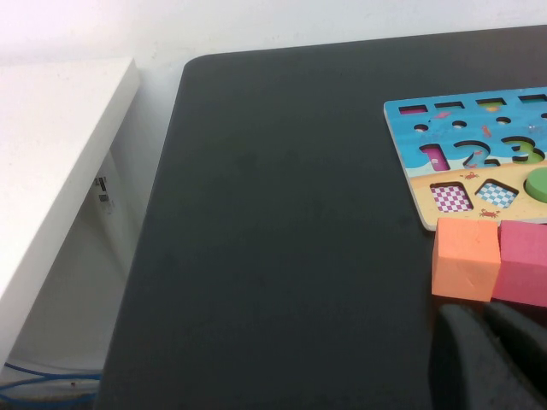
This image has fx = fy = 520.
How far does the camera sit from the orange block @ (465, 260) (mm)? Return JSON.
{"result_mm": 301}
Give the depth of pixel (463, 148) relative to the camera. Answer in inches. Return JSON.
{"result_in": 17.1}
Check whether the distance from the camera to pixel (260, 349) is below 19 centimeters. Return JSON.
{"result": false}
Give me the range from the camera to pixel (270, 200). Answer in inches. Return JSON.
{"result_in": 16.2}
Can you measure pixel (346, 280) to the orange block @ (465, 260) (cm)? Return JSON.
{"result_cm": 7.5}
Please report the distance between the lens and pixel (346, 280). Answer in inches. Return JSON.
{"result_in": 13.3}
